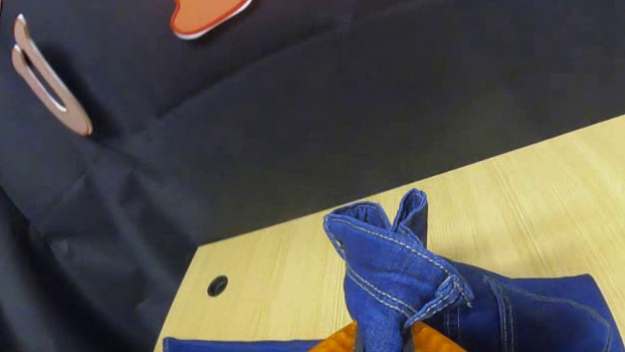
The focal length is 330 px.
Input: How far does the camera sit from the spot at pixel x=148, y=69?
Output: Judging by eye, the spot at pixel x=148, y=69 is 46.4 cm from the camera.
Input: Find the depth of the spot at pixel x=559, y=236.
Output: From where the picture was taken, the spot at pixel x=559, y=236 is about 26.8 cm away.
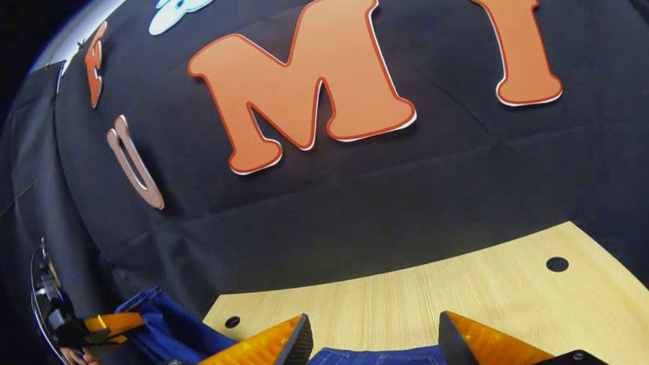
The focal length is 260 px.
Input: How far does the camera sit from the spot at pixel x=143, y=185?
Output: Judging by eye, the spot at pixel x=143, y=185 is 63.6 cm from the camera.
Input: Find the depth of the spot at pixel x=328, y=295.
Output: From where the picture was taken, the spot at pixel x=328, y=295 is about 57.3 cm away.
